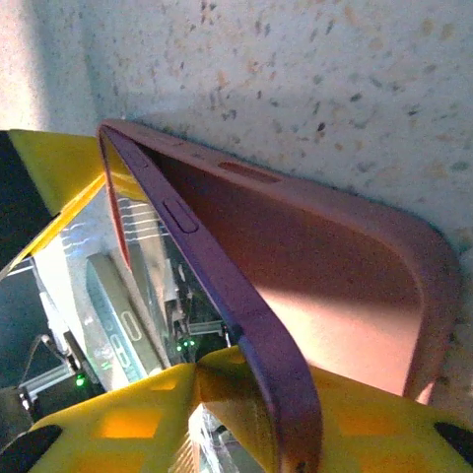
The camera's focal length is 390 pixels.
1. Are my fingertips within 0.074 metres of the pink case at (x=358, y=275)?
yep
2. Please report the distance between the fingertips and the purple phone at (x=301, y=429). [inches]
1.5 inches
